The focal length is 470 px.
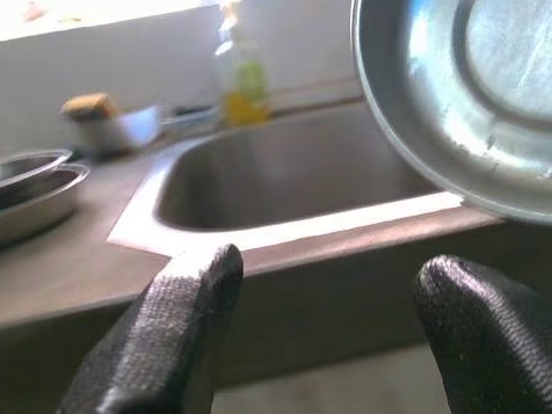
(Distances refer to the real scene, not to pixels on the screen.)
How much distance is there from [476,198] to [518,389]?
0.473 ft

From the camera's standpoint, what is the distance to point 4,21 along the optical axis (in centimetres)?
95.4

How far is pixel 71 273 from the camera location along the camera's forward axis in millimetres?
328

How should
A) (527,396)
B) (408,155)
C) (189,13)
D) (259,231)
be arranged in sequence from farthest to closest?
1. (189,13)
2. (259,231)
3. (408,155)
4. (527,396)

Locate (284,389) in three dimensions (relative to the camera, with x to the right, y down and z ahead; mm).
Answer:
(6, 133, 340)

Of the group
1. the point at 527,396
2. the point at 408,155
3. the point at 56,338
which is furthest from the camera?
the point at 56,338

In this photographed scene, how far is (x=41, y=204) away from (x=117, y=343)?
0.395m

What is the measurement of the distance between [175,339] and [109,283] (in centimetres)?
25.7

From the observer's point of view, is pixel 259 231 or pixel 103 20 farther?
pixel 103 20

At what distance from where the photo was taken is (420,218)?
0.304 m

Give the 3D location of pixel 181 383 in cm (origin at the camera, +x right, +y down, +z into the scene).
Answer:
(-1.2, 2.3, 6.0)

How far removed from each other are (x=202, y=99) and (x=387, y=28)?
0.645 m

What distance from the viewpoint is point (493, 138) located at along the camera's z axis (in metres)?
0.204

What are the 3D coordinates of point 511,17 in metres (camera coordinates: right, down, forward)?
(0.105, -0.084, 0.205)

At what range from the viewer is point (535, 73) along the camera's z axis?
0.662 feet

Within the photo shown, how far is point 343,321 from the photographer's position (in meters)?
0.300

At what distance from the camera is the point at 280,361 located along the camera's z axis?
0.309m

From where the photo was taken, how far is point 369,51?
20.4cm

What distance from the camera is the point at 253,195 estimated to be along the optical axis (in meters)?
0.791

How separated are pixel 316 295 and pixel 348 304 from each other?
0.074 feet

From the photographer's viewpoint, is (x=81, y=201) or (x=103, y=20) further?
(x=103, y=20)

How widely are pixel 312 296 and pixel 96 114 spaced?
0.521 m

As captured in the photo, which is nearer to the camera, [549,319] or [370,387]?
[549,319]
